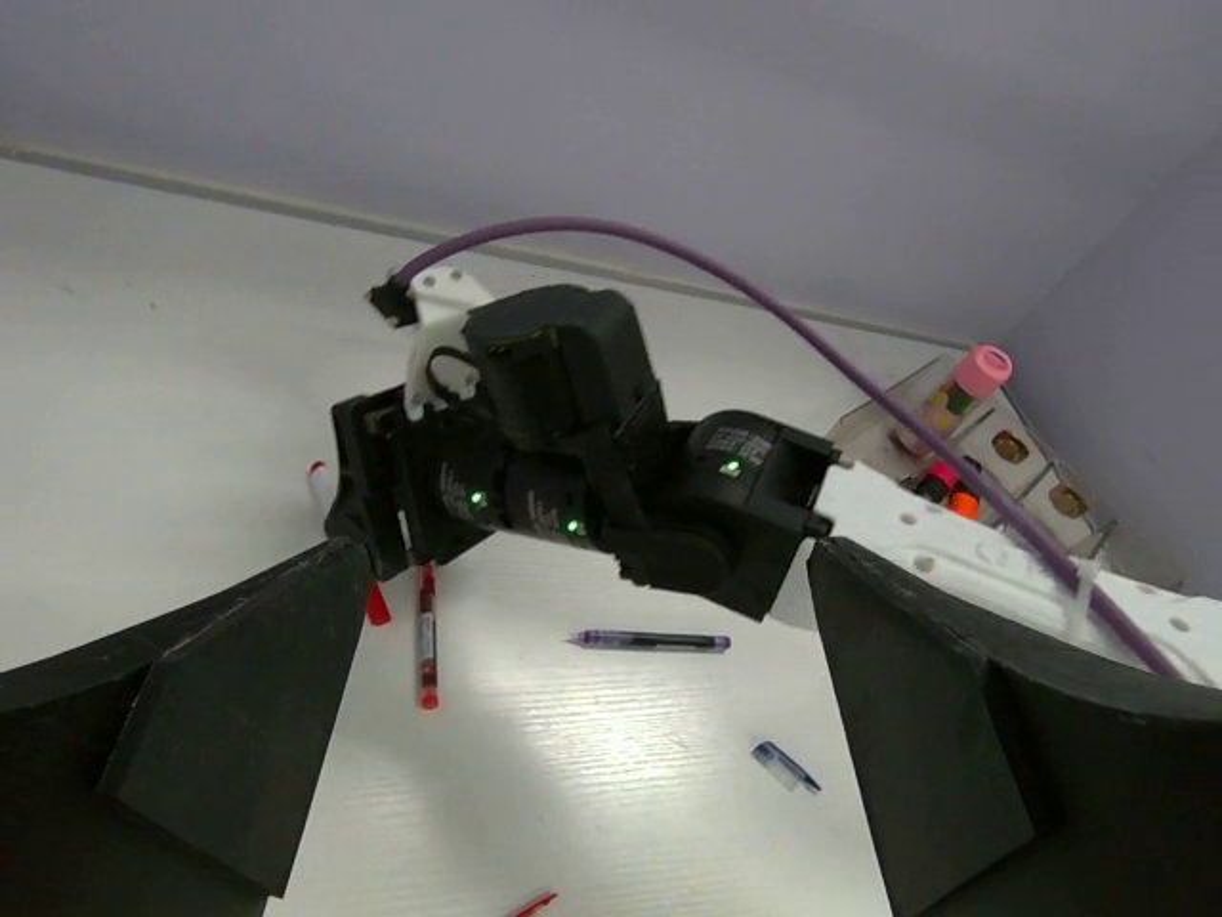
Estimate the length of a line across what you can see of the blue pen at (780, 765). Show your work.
Actual size ≈ 4.7 cm
Edge pixels: (758, 746), (812, 792)
Size in the image = sqrt((812 - 758)^2 + (792 - 746)^2) = 71 px
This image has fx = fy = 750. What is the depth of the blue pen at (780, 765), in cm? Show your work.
Depth = focal length * actual size / size in the image = 750 * 4.7 / 71 = 49.6 cm
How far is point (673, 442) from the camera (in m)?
0.34
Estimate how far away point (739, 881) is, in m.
0.44
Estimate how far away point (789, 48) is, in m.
0.66
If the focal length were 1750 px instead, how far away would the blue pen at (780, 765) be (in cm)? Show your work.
Depth = focal length * actual size / size in the image = 1750 * 4.7 / 71 = 115.8 cm
